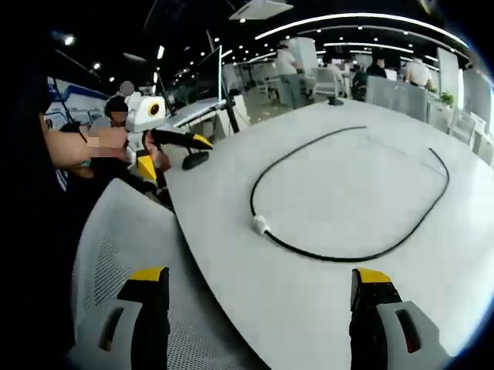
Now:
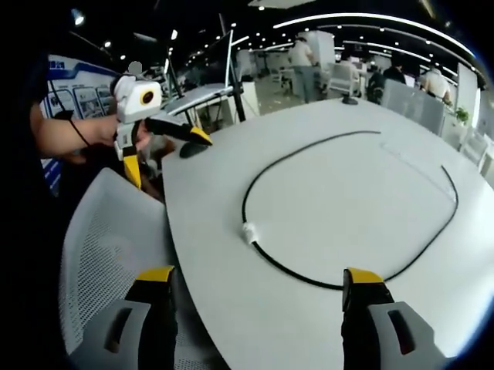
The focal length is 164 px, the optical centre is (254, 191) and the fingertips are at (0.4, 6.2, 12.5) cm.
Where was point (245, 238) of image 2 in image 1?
[257, 228]
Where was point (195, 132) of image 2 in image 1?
[198, 139]
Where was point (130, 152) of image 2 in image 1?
[143, 153]
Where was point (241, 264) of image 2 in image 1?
[256, 252]
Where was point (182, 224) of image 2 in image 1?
[194, 226]
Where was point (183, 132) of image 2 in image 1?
[186, 140]
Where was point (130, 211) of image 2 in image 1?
[141, 218]
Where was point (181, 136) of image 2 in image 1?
[184, 143]
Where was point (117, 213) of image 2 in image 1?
[130, 220]
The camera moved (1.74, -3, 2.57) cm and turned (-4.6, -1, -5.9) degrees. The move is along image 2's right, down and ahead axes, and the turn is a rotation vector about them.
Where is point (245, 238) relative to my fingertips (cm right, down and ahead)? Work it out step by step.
Same point in image 1: (257, 228)
Lens distortion: small
Corrected for the turn = (257, 228) rotated by (4.6, 1, 5.9) degrees = (257, 215)
Shift in y = 215 − 238 = -23 px
Pixels from centre = 215 − 191 = 24 px
Depth = (focal length × move down − pixels from centre × move ahead) / shift = (164 × (-3) − 24 × 2.57) / (-23) = (-492 − 61.68) / (-23) = -553.68 / (-23) = 24.1 cm
Right of the camera = (x − centre x) × depth / focal length = (245 − 254) × 24.1 / 164 = -1.3 cm
Down from the camera = (y − centre y) × depth / focal length = (238 − 191) × 24.1 / 164 = 6.9 cm
Offset = (right, down, depth) − fingertips = (-1.3, 6.9, 24.1) − (0.4, 6.2, 12.5) = (-1.7, 0.7, 11.6) cm
Would the fingertips close on that exact spot? no
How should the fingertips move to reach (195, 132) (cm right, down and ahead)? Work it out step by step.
Same point in image 1: (198, 139)
Lens distortion: too large to triangulate
Depth by eye ≈ 26.4 cm
Right of the camera ≈ -10.5 cm
Down from the camera ≈ -10.4 cm
Offset = (right, down, depth) − fingertips = (-10.5, -10.4, 26.4) − (0.4, 6.2, 12.5) = (-10.9, -16.6, 13.9) cm
Would the fingertips close on that exact spot? no
